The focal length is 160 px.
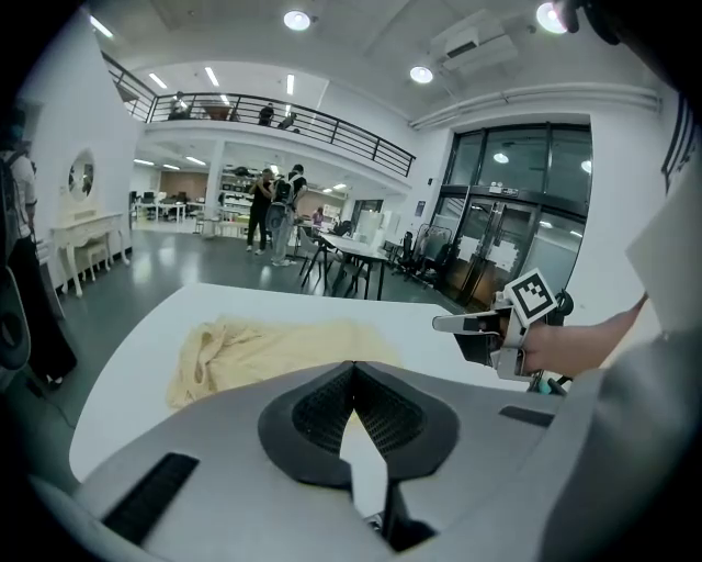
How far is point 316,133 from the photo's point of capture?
11.443 feet

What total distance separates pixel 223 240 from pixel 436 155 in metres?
6.17

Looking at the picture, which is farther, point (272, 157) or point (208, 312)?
point (272, 157)

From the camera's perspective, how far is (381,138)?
398.1 centimetres

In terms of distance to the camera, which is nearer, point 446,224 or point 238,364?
point 238,364

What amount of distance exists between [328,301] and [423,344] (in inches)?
14.42

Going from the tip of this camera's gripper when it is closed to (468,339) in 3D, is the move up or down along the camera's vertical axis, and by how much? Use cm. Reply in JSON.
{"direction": "down", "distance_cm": 4.8}

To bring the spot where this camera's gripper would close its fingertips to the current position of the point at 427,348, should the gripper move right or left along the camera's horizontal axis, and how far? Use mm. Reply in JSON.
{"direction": "right", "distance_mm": 223}

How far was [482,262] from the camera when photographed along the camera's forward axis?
3038 millimetres

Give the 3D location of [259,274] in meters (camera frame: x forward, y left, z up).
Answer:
(2.333, 1.416, 0.082)

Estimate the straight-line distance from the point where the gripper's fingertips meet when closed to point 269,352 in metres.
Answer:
0.28

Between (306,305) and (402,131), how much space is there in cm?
629.3

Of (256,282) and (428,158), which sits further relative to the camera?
(428,158)

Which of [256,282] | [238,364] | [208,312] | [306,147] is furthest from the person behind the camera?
[306,147]

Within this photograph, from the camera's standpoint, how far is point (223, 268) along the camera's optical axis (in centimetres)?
218.0

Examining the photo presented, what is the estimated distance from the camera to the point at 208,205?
304.1cm

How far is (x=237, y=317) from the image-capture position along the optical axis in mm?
366

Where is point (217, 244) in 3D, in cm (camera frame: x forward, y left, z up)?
(306.6, 300.7, 80.9)

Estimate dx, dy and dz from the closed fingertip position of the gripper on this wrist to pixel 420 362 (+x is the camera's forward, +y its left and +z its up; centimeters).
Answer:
(28.8, -17.5, -16.7)

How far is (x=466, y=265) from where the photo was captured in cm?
337.2

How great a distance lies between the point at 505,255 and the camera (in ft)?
8.48

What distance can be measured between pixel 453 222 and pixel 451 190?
93.3 centimetres

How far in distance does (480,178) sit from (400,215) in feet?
8.55

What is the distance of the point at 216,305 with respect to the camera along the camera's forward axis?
400mm

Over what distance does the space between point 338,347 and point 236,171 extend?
4825 mm

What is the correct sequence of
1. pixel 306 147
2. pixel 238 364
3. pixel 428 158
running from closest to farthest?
pixel 238 364 < pixel 306 147 < pixel 428 158

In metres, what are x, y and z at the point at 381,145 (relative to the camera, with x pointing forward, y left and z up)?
(4.093, -0.859, 4.020)
